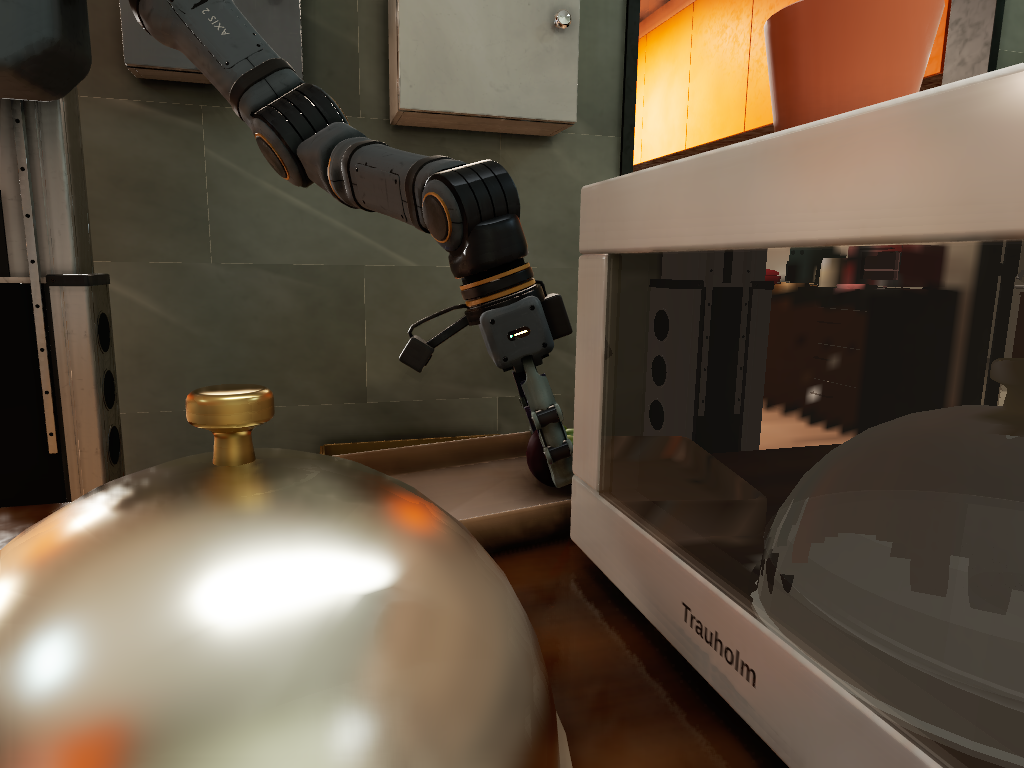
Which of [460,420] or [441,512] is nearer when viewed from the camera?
[441,512]

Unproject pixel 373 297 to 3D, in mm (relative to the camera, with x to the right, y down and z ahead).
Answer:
(-300, -187, 1446)

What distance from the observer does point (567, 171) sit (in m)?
1.522

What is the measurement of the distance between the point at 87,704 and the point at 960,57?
2.402 m

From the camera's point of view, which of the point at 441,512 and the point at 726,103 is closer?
the point at 441,512

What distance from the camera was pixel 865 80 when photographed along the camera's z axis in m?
0.343

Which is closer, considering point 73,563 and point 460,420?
point 73,563

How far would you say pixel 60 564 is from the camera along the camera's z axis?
200 mm

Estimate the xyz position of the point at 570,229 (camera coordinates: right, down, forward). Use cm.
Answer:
(13.6, -35.8, 154.8)

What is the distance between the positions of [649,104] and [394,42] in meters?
3.196

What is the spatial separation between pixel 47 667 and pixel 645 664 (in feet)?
0.870

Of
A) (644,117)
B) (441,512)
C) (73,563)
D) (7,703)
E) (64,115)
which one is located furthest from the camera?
(644,117)

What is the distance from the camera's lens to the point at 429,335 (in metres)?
1.495

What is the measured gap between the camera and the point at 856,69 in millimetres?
342

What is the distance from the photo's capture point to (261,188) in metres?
1.346

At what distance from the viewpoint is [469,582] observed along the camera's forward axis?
24.0 cm

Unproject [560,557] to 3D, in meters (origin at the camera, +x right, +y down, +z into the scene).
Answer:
(0.034, 0.122, 0.471)

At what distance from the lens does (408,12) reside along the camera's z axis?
1.229m

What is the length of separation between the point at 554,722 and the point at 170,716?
0.471ft

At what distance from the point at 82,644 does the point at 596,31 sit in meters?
1.592

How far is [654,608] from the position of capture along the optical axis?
351 mm

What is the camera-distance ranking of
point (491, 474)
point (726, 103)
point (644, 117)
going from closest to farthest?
point (491, 474), point (726, 103), point (644, 117)

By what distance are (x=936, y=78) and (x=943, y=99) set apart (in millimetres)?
2787
